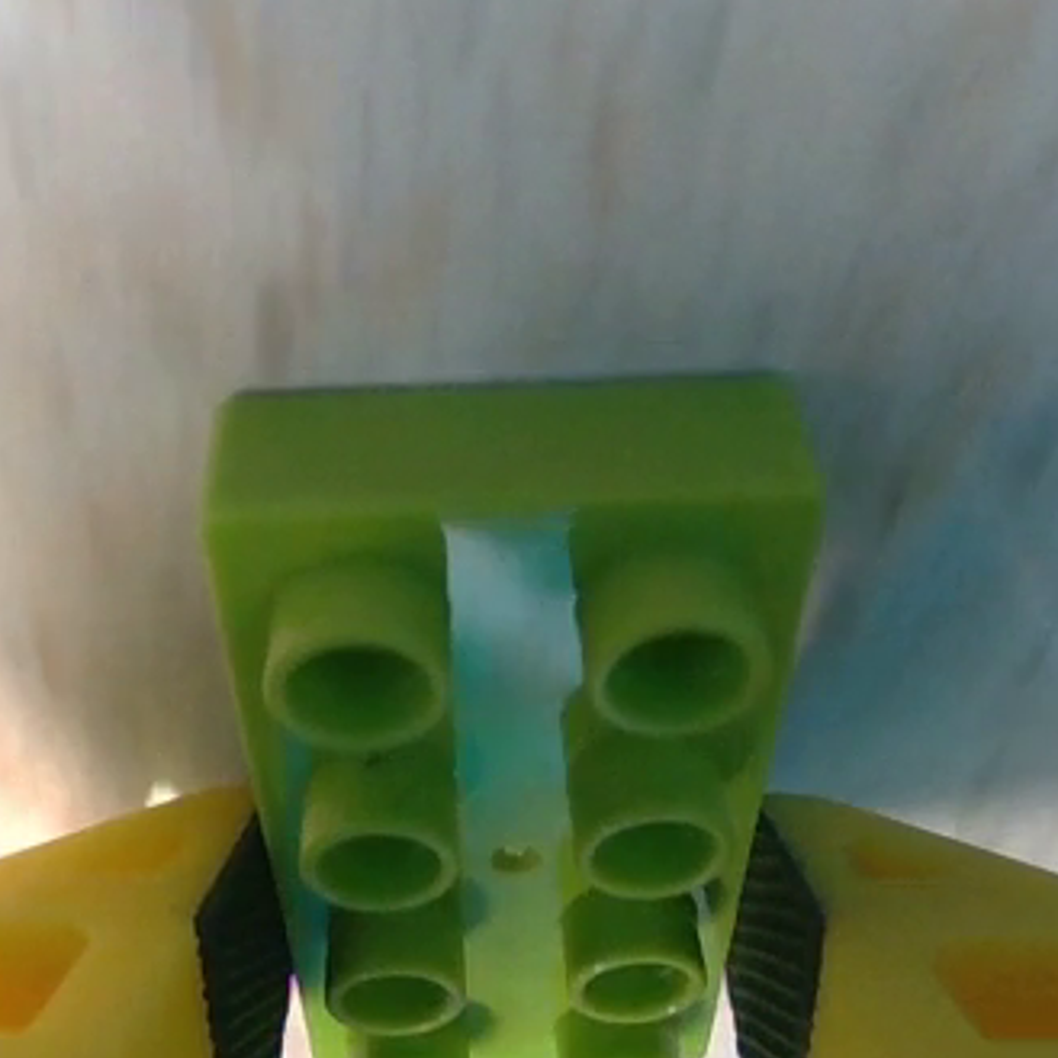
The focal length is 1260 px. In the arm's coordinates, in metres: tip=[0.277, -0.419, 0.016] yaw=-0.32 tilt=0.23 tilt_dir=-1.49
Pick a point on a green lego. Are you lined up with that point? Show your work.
Green lego: at (509, 602)
Spot straight below the gripper: (508, 853)
Error right in the picture ≈ 0.000 m
Error up in the picture ≈ 0.036 m
Picture right, in the arm's axes = (cos(yaw), sin(yaw)) = (cos(-0.32), sin(-0.32)) = (0.949, -0.315)
Picture up, in the arm's axes = (-sin(yaw), cos(yaw)) = (0.315, 0.949)
Move = error right × picture right + error up × picture up = 0.000 × (0.949, -0.315) + 0.036 × (0.315, 0.949) = (0.011, 0.034) m
New position = tip + move = (0.277, -0.419) + (0.011, 0.034) = (0.288, -0.385) m
Distance to move = √(0.011² + 0.034²) = 0.036 m
Lined up (within 0.02 m)? 0.036 ≥ 0.02, so no
